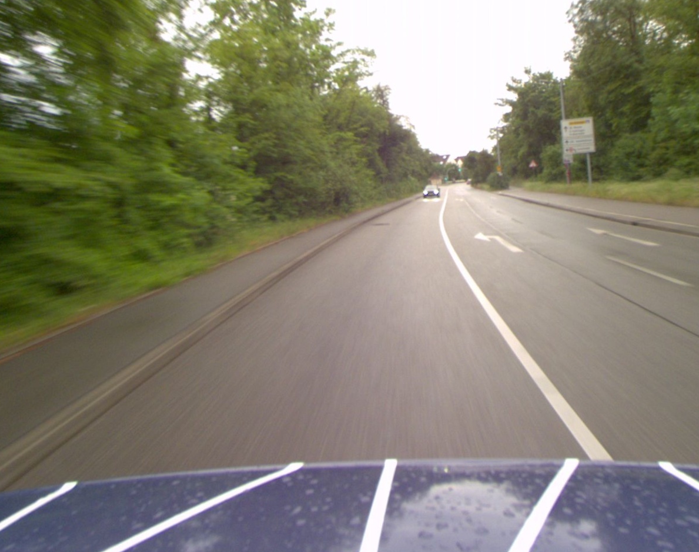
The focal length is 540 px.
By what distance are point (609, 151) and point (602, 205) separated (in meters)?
15.5

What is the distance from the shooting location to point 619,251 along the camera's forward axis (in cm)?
1138

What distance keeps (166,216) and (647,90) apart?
31615 millimetres

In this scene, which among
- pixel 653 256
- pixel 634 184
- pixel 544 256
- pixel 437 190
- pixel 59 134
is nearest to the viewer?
pixel 59 134

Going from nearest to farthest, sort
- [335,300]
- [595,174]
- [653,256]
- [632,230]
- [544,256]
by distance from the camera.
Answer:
[335,300] → [653,256] → [544,256] → [632,230] → [595,174]

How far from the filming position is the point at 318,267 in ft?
37.3

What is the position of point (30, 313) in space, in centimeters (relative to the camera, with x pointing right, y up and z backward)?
(-349, -36, -638)

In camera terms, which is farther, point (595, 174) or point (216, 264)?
point (595, 174)

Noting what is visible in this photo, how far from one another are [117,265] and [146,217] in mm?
1418

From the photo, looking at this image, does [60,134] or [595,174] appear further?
[595,174]

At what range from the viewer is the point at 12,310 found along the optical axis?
645 centimetres

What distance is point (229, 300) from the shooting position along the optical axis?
788 cm

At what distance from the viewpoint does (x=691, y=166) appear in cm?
2294

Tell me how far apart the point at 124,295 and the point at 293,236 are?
8824 mm

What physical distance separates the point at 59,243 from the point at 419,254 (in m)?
7.54

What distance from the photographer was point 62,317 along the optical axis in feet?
23.3

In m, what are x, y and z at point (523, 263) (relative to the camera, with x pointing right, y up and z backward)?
(3.55, 0.26, -10.61)

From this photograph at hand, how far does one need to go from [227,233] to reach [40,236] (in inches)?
267

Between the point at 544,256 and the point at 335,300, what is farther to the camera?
the point at 544,256

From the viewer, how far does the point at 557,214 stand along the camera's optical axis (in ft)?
72.6

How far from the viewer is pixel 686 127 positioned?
967 inches

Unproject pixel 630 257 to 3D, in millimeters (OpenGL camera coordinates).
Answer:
(5739, 378, -10490)

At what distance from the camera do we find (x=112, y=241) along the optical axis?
9.68 metres
